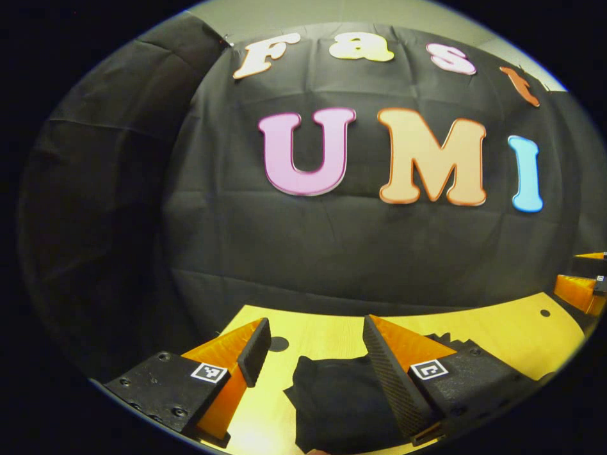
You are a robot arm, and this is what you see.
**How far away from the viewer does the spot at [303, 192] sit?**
about 57.3cm

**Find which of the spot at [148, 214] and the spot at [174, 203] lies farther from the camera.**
the spot at [174, 203]

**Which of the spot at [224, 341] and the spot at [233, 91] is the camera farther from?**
the spot at [233, 91]

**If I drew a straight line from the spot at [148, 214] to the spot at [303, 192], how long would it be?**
about 54.0cm

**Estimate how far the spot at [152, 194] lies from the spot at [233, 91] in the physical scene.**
about 53.7cm

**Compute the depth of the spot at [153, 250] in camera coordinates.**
about 58.4cm

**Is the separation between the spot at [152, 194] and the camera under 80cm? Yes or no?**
yes

